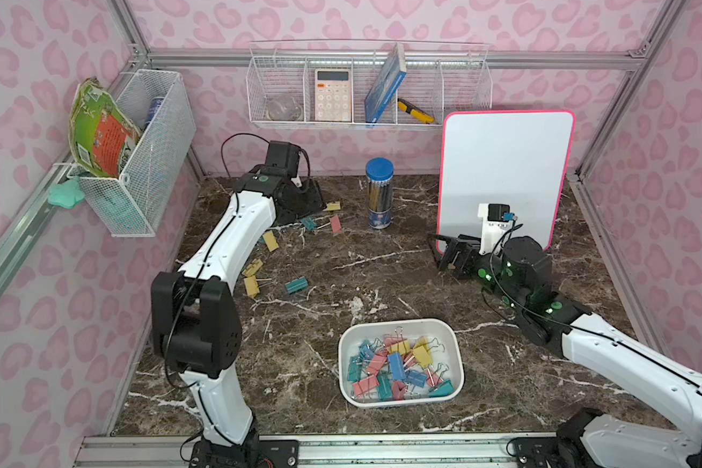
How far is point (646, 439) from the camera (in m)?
0.544
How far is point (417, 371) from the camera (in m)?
0.845
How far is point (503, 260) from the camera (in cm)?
61.5
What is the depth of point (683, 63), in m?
0.887
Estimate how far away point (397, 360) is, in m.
0.812
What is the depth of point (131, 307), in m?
0.939
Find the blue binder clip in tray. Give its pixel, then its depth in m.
(399, 373), 0.801 m
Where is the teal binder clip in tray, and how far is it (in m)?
(355, 371), 0.832 m
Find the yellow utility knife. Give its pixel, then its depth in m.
(421, 115), 0.989 m
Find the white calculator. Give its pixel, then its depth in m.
(333, 85), 0.958 m
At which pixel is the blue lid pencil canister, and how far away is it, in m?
(380, 171), 0.966 m
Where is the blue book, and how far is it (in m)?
(393, 75), 0.878 m
